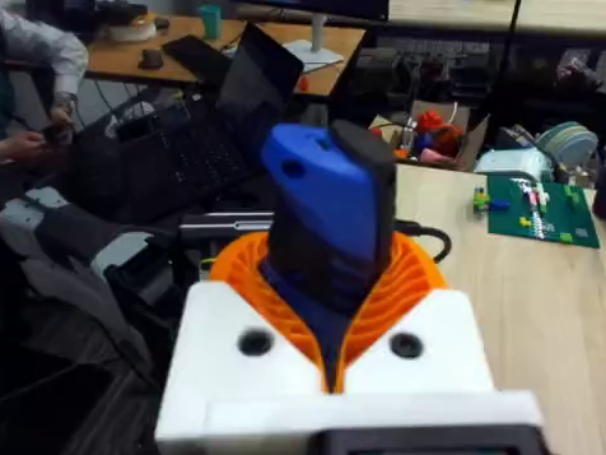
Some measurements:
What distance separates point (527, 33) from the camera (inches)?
74 in
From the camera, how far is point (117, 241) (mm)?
445 mm
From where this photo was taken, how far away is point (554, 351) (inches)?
22 in
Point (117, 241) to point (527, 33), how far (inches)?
78 in
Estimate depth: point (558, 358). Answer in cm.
55 cm
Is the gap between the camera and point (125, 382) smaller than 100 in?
Yes
